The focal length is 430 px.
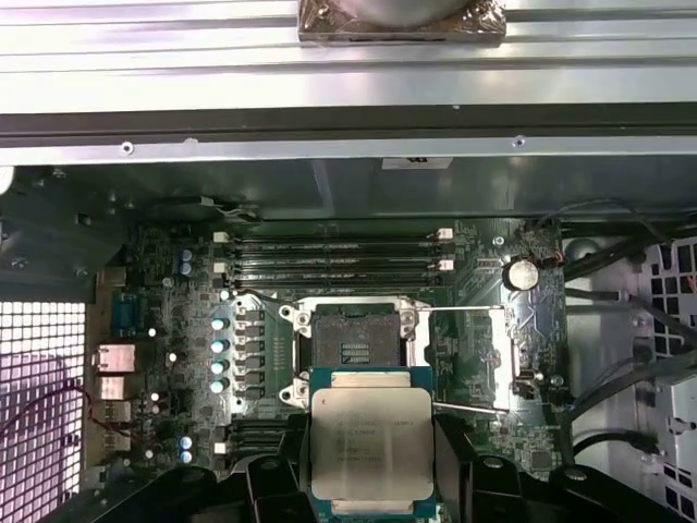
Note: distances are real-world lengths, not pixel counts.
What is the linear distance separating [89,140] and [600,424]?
0.341 metres

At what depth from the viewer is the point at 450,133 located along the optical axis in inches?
5.95

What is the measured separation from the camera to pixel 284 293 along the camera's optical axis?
0.970ft

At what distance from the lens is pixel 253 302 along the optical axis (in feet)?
0.969

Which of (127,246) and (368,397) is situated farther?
(127,246)

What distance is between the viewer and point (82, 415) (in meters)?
0.255

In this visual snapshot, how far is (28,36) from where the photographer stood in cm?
32.5

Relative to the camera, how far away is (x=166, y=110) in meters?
0.153

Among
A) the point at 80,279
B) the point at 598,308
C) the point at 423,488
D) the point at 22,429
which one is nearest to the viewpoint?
the point at 423,488

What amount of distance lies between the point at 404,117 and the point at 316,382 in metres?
0.099

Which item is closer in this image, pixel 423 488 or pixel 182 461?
pixel 423 488

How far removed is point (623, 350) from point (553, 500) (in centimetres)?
24.4

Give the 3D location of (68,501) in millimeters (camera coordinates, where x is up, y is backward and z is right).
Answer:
(-133, -242, -157)

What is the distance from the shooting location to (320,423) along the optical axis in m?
0.154

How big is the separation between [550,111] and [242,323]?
223 millimetres

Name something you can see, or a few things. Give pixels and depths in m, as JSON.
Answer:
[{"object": "cpu cover", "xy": [471, 353], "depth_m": 0.290}]

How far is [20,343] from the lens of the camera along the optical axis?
0.209 meters

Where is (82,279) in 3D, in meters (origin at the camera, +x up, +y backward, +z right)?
(-0.007, -0.243, -0.149)
